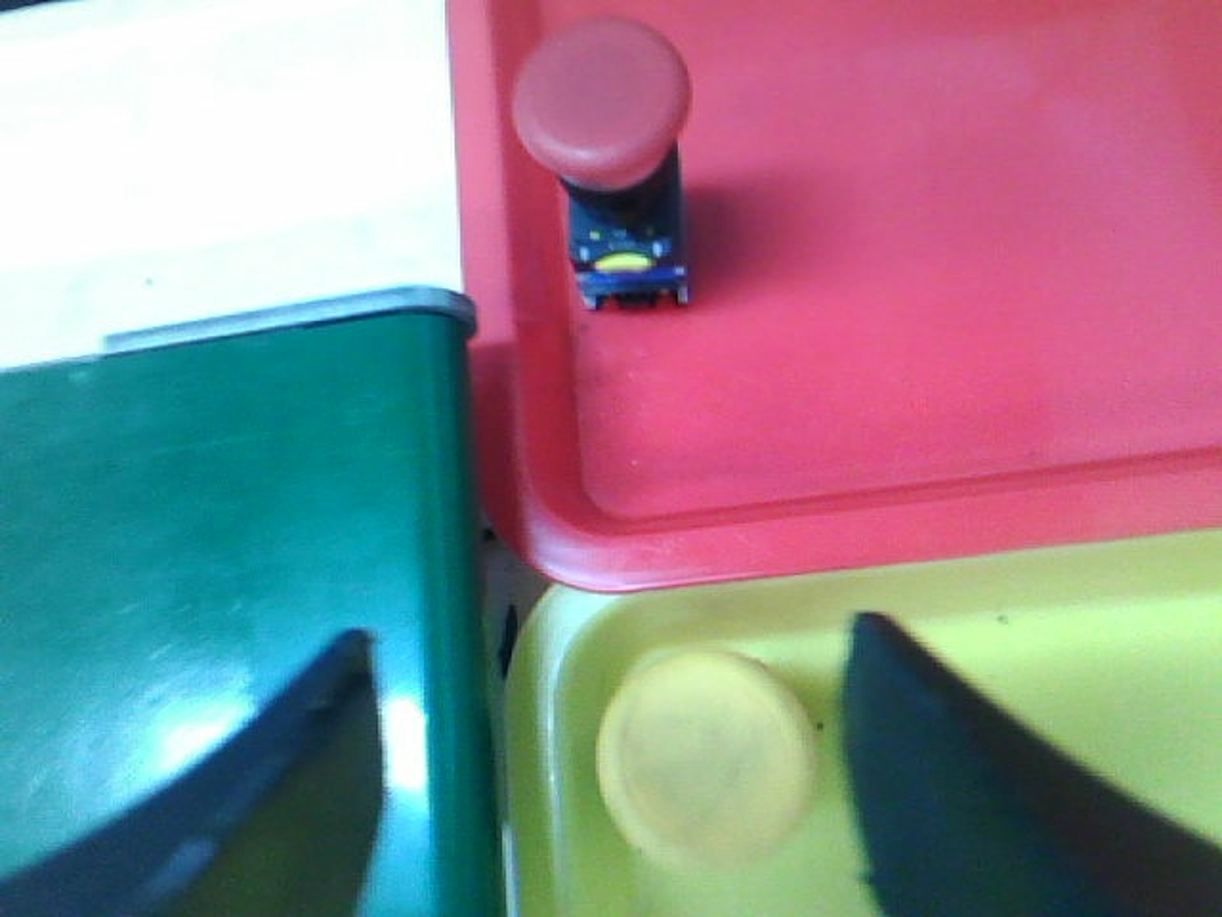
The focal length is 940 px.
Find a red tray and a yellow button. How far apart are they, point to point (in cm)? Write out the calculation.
Red tray: at (917, 383), depth ≈ 25.6 cm
Yellow button: at (705, 755), depth ≈ 16.4 cm
Gap in the image plane ≈ 9.7 cm
Depth gap = 25.6 - 16.4 = 9.2 cm
Total distance = √(gap in the image plane² + depth gap²) = √(9.7² + 9.2²) = 13.4 cm
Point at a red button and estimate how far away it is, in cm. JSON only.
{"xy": [606, 106], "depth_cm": 20.3}
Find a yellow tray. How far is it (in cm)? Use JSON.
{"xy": [1070, 652], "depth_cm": 23.3}
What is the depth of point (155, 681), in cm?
18.7
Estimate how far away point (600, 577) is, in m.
0.221
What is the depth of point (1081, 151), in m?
0.269
